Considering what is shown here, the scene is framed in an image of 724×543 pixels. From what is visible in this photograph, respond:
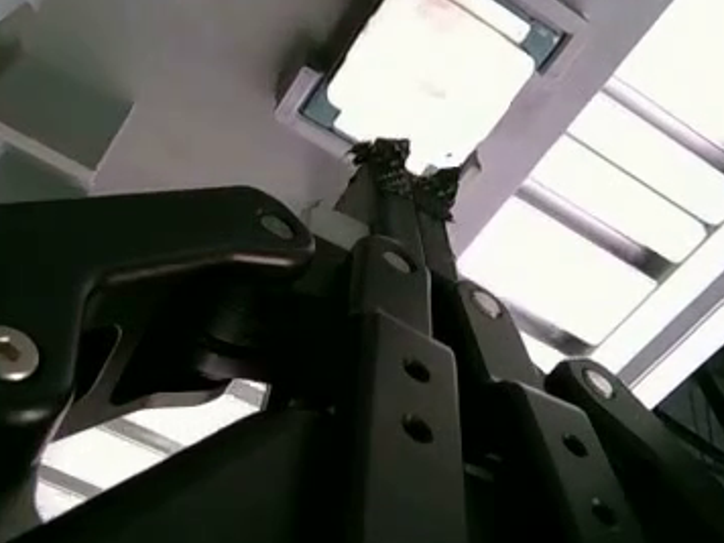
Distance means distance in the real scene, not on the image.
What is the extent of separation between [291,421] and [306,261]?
31mm

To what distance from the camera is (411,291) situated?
116 mm

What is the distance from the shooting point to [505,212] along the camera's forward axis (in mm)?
255

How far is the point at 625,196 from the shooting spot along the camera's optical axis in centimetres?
25.3

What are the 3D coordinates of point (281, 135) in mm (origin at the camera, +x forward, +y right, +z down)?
(232, -23, -39)

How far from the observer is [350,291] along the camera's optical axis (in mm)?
111

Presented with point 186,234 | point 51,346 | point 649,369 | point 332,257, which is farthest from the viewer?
point 649,369

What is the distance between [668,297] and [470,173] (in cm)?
9.0

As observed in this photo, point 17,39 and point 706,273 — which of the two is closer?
point 17,39

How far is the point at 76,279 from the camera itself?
8.6 centimetres

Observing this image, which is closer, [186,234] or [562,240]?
[186,234]

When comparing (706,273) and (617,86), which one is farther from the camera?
(706,273)

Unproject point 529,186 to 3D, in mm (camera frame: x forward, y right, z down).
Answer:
(251, 51, -26)

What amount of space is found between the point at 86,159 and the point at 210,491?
14.1cm

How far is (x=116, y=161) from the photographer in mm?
235

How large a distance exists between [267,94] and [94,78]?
48 mm

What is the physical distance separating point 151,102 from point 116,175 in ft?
0.09

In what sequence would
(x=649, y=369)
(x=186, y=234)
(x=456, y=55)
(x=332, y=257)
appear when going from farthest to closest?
(x=649, y=369) > (x=456, y=55) > (x=332, y=257) > (x=186, y=234)

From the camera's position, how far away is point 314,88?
212mm

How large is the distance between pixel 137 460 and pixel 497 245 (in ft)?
0.53

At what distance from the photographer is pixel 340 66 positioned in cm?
20.6

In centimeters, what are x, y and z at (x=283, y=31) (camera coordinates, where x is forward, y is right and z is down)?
(21.5, -2.1, -6.4)

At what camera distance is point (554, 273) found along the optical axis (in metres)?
0.27
